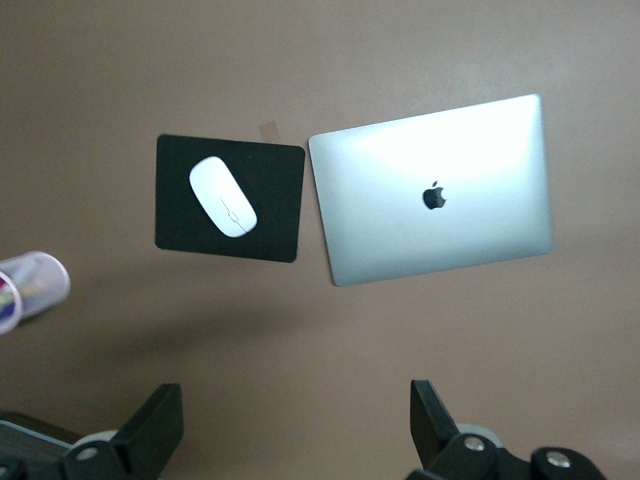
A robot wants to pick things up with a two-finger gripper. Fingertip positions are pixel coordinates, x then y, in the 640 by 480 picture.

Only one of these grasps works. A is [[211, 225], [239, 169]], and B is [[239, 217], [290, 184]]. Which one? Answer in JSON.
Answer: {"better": "A", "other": "finger_hits_object"}

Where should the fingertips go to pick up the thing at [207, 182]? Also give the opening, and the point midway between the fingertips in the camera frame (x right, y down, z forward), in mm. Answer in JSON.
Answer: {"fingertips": [[202, 212], [248, 183]], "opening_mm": 77, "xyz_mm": [-135, -64, 535]}

